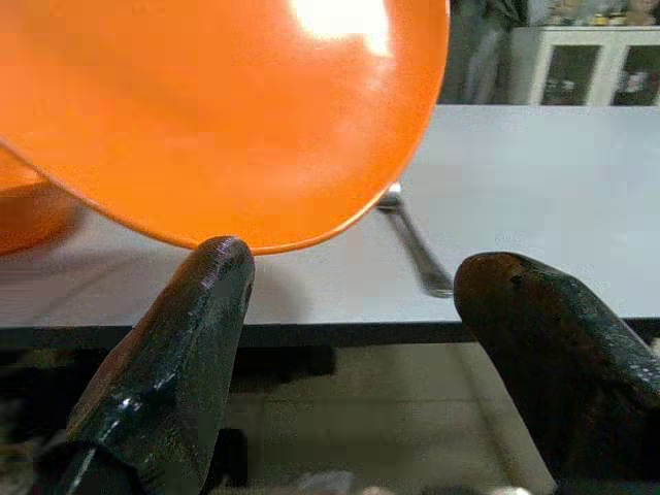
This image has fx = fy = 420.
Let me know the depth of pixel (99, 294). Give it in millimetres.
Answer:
roughly 252mm
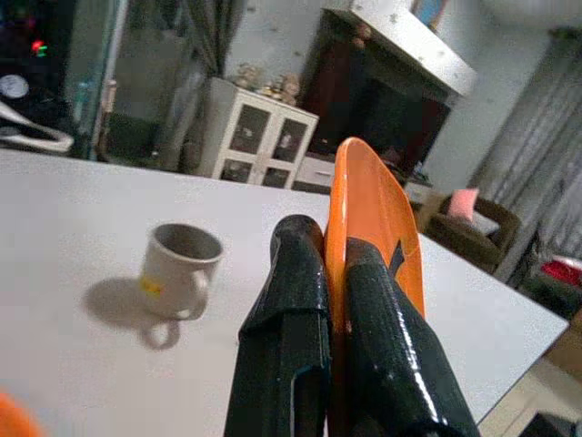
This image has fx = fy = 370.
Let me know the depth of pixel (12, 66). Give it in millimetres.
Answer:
roughly 792mm
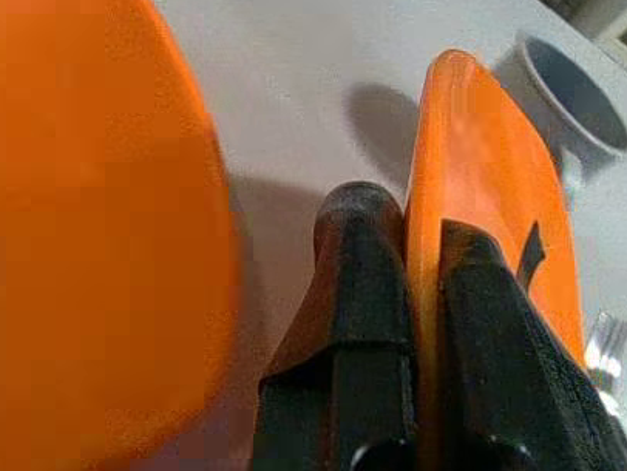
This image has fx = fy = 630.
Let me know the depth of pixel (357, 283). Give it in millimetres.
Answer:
roughly 70mm
